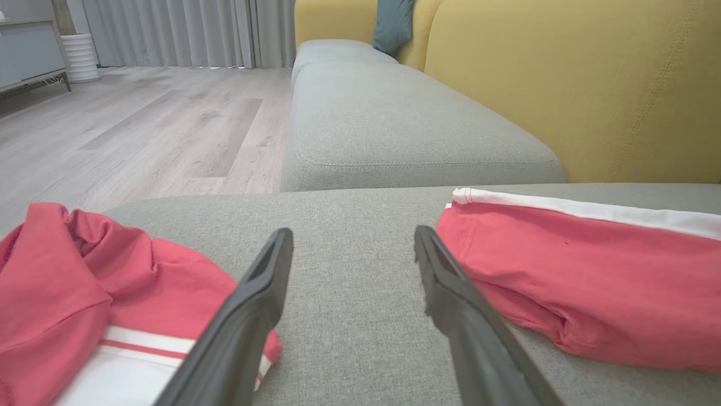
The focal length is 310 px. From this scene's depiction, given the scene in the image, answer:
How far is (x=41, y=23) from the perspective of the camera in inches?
77.73

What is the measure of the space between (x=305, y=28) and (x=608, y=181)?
100.96 inches

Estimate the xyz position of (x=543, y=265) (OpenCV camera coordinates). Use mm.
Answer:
(130, 44, 221)

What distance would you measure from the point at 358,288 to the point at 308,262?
0.171 ft

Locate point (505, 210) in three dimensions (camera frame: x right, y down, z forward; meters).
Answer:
(0.136, 0.007, 0.294)

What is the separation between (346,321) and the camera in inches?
8.41

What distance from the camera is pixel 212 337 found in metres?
0.065

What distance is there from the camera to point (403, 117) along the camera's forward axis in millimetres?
685

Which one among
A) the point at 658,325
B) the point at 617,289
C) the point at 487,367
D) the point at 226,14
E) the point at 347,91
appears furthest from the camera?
the point at 226,14

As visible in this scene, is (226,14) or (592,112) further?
(226,14)

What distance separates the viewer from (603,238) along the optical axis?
0.870 feet

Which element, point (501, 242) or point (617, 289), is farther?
point (501, 242)

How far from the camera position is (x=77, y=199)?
3.293 ft

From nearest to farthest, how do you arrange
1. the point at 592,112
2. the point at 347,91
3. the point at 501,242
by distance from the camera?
the point at 501,242 → the point at 592,112 → the point at 347,91

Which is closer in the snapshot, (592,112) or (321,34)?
(592,112)

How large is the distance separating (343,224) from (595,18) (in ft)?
2.237

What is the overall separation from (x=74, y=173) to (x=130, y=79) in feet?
6.669

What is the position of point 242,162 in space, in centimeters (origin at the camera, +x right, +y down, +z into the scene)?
(-50.5, -17.2, 131.6)

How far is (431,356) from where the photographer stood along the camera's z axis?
7.64 inches

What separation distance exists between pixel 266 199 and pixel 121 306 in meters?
0.195

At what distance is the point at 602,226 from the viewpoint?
0.875 ft

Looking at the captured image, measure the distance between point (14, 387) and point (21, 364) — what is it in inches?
0.45

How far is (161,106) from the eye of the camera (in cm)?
197.7
